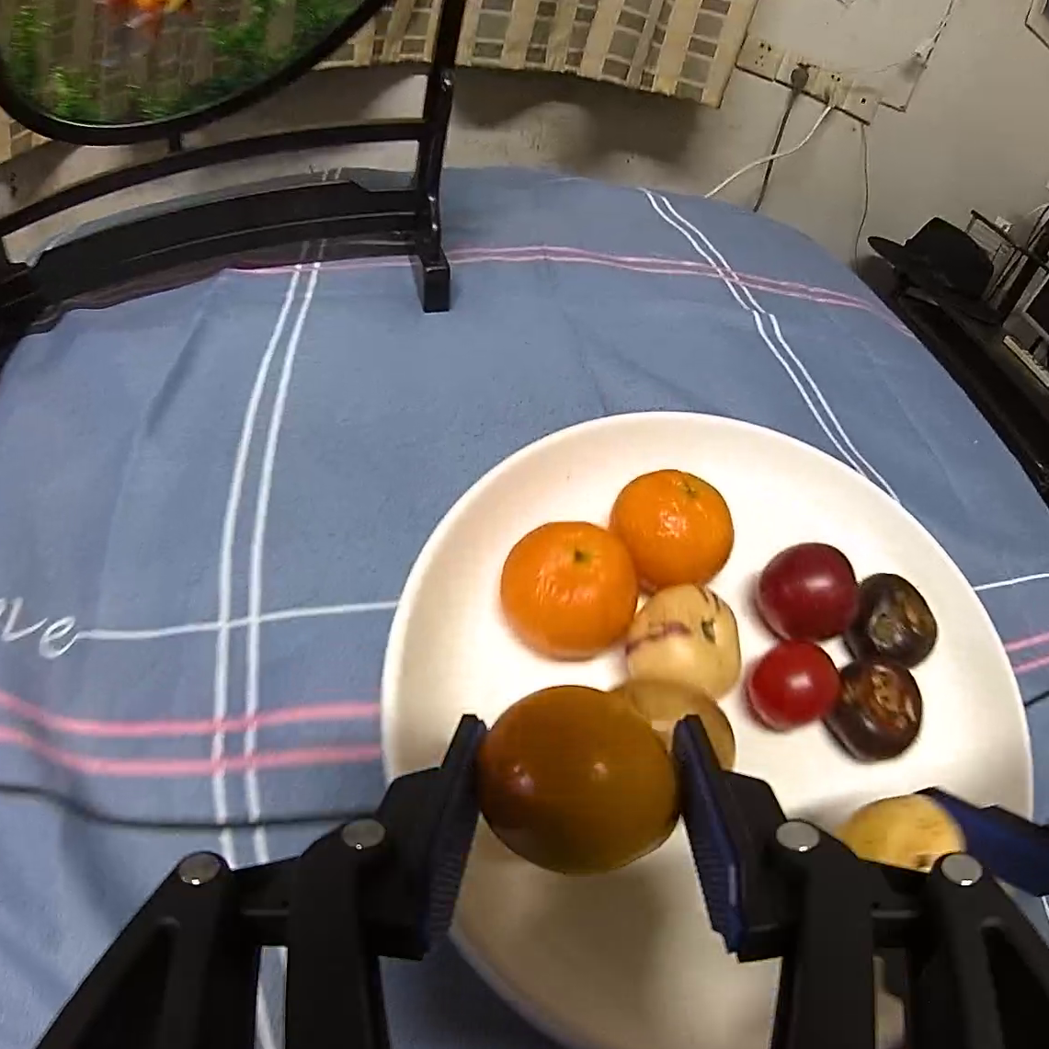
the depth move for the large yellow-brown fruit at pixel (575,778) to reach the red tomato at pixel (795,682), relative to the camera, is farther
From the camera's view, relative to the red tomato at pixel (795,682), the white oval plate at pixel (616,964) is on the left.
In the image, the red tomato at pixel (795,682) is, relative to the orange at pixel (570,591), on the right.
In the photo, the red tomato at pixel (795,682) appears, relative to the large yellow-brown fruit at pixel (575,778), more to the right.
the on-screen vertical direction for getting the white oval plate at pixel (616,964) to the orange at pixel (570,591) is up
